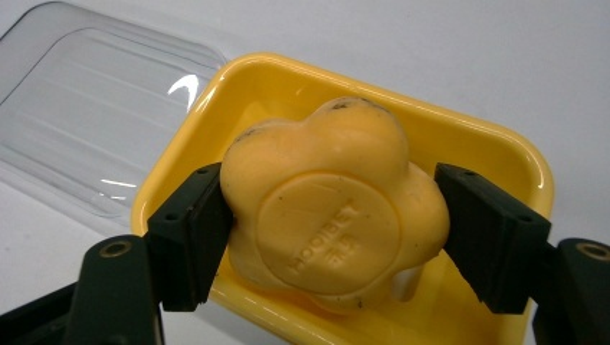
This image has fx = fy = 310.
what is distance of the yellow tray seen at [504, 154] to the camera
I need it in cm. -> 10.9 cm
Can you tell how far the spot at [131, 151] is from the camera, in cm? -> 16.0 cm
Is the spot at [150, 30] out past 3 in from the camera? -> yes
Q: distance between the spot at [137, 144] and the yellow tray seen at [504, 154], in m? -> 0.165 m
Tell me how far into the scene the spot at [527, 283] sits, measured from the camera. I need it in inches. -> 2.7 in
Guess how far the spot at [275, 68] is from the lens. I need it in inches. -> 5.0 in
